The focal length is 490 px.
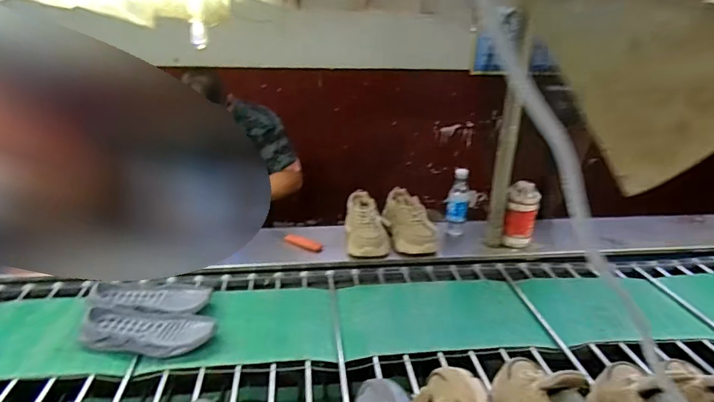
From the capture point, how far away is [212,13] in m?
1.206

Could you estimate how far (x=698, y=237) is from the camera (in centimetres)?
156.0

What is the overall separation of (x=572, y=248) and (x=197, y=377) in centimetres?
114.8

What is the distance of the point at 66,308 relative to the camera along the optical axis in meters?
1.097

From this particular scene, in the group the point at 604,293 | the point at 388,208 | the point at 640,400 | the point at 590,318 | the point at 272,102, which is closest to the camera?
the point at 640,400

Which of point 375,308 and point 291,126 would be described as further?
point 291,126

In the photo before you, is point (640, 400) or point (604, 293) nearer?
point (640, 400)

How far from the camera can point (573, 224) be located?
1615mm

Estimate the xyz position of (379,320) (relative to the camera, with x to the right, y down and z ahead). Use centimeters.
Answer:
(5.1, 27.7, 112.5)

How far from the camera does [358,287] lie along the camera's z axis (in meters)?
1.279

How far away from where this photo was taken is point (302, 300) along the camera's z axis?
1.199 meters

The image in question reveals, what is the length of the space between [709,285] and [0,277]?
79.43 inches

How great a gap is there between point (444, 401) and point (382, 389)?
0.104 meters

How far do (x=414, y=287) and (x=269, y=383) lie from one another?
1.518 feet

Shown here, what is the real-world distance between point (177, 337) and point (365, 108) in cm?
188.8

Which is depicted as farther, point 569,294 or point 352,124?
point 352,124

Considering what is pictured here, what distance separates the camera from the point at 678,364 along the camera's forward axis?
918mm

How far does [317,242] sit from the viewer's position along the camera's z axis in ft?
4.487

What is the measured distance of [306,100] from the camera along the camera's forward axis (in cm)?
260.8

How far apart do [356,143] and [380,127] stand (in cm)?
16.3

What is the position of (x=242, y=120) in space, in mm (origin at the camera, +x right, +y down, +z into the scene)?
(-394, -278, 1667)

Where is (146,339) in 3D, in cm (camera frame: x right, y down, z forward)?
(-43.1, 28.3, 99.1)

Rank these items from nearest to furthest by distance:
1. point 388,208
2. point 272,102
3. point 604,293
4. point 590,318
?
point 590,318 < point 604,293 < point 388,208 < point 272,102
